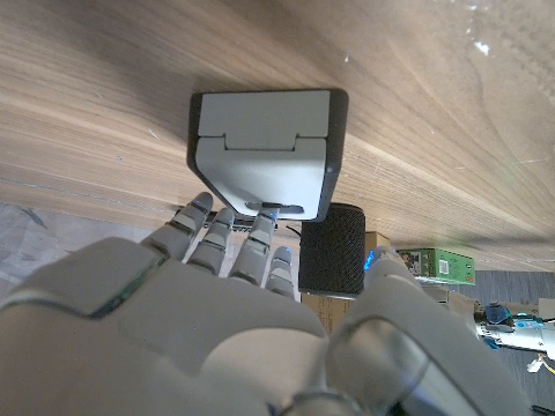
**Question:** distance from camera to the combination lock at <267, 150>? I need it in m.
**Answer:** approximately 0.131m

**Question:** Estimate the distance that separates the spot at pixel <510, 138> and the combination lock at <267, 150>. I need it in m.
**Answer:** approximately 0.150m

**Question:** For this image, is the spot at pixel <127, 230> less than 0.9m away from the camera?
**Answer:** yes

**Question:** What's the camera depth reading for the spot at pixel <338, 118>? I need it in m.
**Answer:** approximately 0.128m

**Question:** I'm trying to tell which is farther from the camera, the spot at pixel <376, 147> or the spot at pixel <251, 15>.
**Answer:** the spot at pixel <376, 147>

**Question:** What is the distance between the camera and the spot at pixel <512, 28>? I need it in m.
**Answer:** approximately 0.104m

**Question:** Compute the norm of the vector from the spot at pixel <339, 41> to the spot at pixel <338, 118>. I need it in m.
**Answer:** approximately 0.030m

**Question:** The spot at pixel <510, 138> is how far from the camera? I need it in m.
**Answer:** approximately 0.169m

